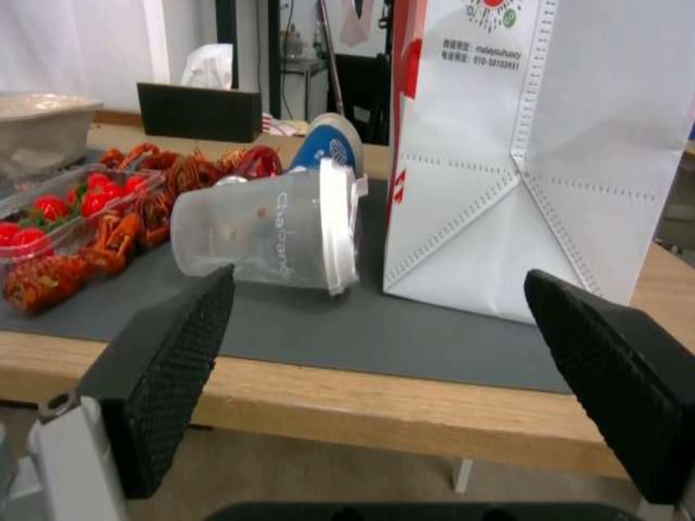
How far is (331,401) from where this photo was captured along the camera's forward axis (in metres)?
0.226

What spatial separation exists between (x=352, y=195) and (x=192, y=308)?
0.221m

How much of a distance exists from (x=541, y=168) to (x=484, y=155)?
4.3cm

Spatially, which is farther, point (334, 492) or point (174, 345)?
point (334, 492)

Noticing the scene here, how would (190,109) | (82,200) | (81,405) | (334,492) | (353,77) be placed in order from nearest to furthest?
(81,405) < (82,200) < (190,109) < (334,492) < (353,77)

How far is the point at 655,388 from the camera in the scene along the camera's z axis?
0.237 feet

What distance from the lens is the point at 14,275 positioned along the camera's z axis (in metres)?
0.264

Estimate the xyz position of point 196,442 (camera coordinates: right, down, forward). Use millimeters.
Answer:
(-485, 434, 1112)

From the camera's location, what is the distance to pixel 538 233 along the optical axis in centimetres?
27.9

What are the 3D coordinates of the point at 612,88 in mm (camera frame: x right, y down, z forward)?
(181, -89, 239)

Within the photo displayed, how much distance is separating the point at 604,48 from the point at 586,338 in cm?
21.8

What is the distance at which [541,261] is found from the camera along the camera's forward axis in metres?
0.284

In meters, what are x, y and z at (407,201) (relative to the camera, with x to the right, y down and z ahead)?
(0.049, -0.037, 0.292)

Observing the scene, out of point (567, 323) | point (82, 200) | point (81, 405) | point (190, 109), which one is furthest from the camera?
point (190, 109)

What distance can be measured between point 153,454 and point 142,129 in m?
0.866

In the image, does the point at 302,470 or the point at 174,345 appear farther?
the point at 302,470

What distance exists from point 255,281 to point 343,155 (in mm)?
196

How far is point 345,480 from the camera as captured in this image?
1.052 metres

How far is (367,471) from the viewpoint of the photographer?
107.8cm

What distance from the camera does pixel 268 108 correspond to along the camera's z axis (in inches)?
53.45

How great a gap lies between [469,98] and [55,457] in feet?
0.895

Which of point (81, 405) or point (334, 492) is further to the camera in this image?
point (334, 492)

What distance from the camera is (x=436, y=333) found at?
285 mm
